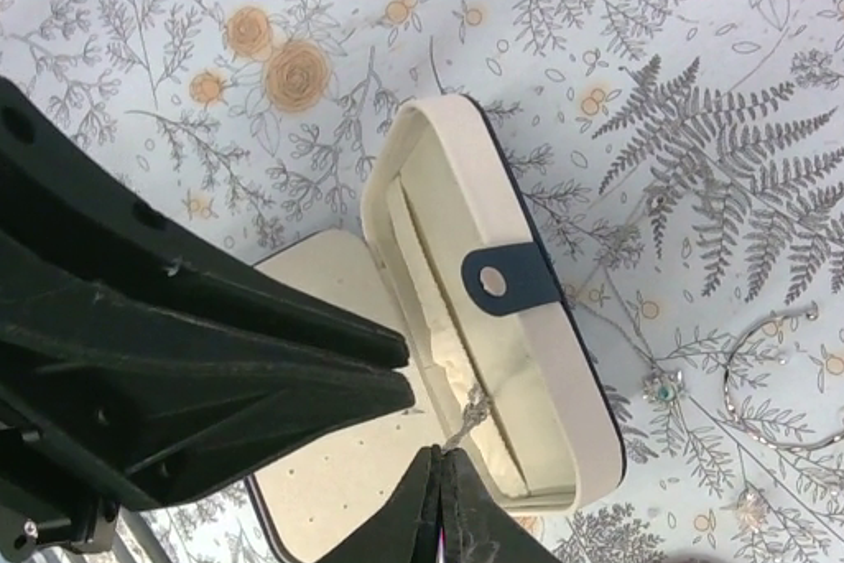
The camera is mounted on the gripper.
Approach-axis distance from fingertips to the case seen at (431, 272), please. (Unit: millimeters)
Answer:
137 mm ahead.
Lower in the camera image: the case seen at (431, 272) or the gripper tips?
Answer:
In the camera image, the gripper tips appear lower than the case seen at (431, 272).
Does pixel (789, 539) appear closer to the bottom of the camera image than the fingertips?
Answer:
Yes.
